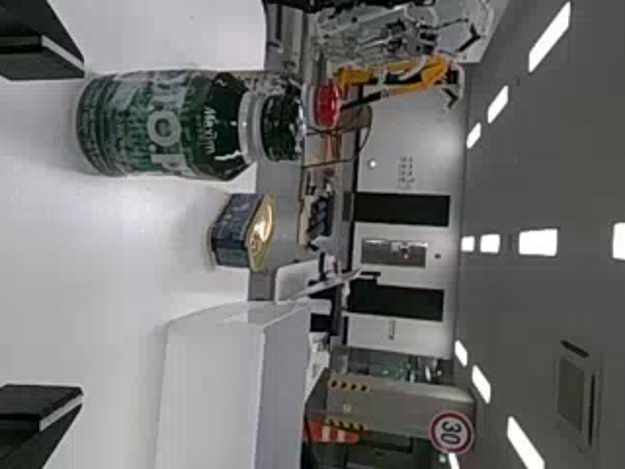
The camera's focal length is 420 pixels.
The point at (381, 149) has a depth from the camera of 782.0 centimeters.
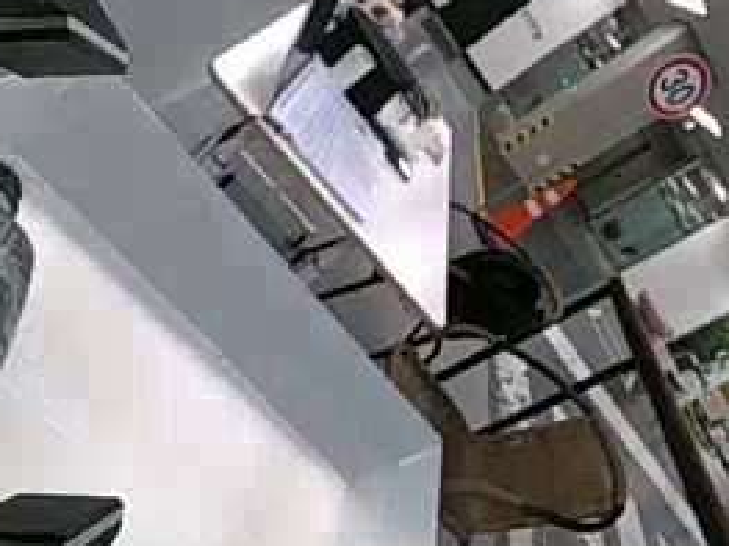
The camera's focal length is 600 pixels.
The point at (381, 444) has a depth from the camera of 42.5 centimeters.
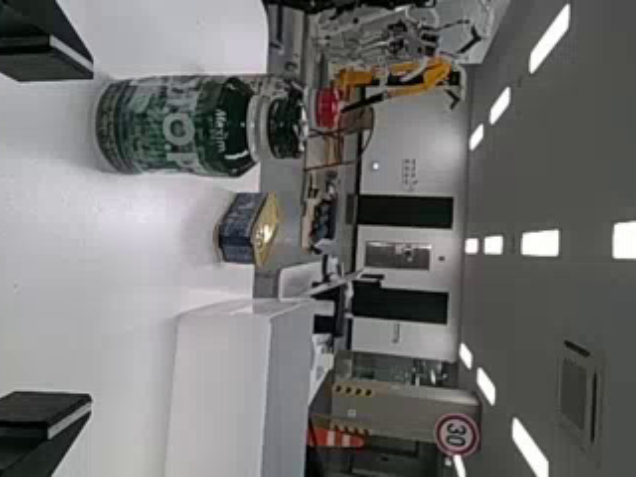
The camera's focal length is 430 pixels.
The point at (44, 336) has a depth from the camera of 23.2 centimeters.
